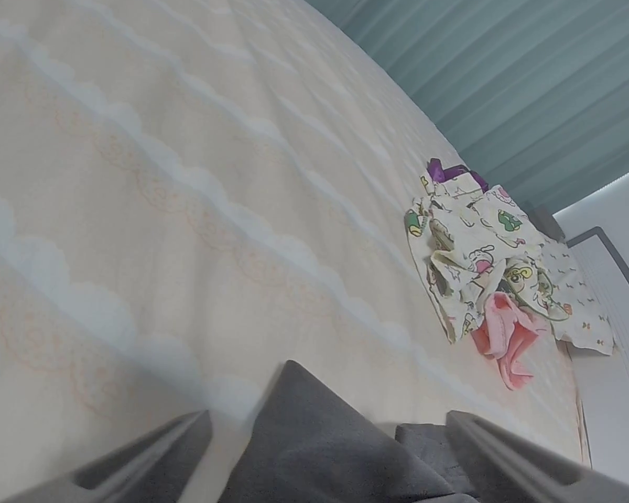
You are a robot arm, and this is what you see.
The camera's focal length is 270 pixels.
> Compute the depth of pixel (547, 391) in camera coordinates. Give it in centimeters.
41.1 centimeters
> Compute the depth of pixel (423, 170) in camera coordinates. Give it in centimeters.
43.8 centimeters
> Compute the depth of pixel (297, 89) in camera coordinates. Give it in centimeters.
26.2 centimeters
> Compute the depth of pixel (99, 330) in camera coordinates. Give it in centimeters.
7.2 centimeters
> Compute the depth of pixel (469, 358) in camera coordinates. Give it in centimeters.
22.4 centimeters
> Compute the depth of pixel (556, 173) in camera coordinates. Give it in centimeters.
126.5 centimeters
